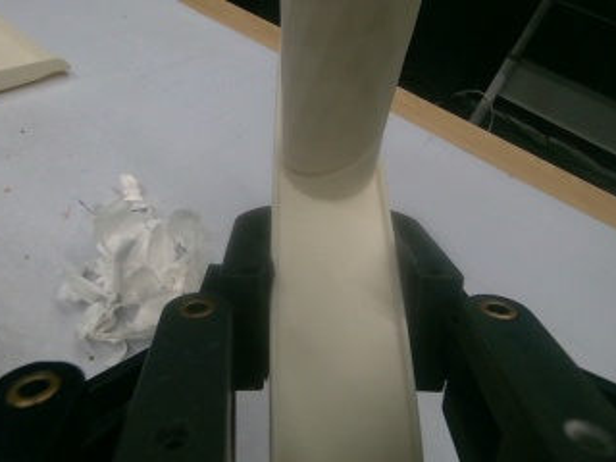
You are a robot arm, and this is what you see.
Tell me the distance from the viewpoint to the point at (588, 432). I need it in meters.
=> The point at (588, 432) sits about 0.050 m away.
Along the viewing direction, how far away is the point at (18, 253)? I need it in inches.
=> Around 9.1 in.
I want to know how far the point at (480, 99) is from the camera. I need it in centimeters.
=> About 164.9 cm from the camera.
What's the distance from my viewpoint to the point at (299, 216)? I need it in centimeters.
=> 9.6 cm from the camera.
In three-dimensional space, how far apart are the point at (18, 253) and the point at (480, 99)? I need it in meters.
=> Approximately 1.726 m.
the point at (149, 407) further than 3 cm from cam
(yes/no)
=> Yes.
